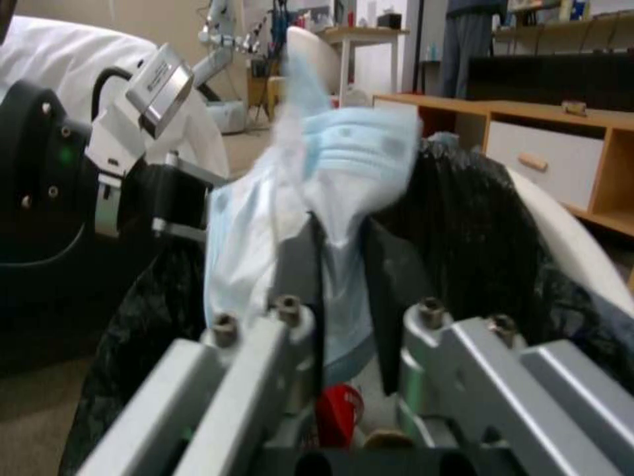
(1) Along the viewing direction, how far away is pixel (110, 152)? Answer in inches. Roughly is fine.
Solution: It's 9 inches away.
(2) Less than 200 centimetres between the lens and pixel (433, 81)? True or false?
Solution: False.
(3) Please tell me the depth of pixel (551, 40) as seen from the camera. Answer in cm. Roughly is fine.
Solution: I'd say 244 centimetres.
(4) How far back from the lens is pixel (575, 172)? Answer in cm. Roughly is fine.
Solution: About 114 centimetres.
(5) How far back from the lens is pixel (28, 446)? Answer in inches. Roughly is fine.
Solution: Estimated at 23 inches.
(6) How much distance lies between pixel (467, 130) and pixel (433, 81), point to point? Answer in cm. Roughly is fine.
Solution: About 241 centimetres.
